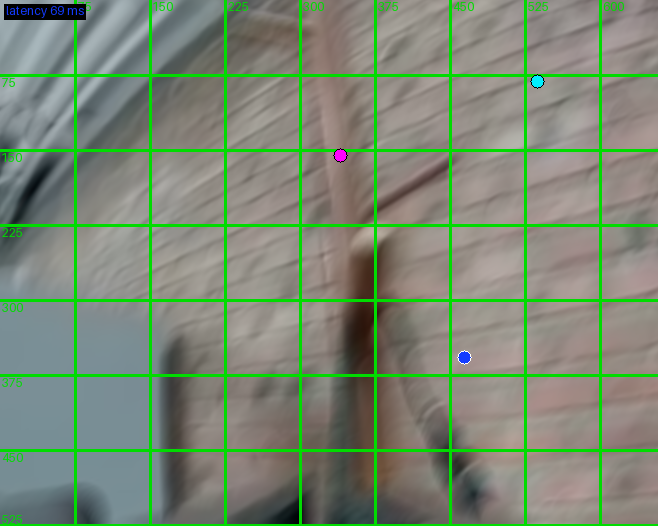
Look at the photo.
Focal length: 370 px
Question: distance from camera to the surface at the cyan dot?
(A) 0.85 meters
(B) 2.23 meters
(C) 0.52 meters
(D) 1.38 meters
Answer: (C)

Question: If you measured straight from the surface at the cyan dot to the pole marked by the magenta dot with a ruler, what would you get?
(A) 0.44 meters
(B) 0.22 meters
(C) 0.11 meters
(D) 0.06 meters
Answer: (A)

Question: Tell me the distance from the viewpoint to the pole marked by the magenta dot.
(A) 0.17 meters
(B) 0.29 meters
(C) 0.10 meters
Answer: (B)

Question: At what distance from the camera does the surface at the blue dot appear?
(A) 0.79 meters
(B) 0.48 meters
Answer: (B)

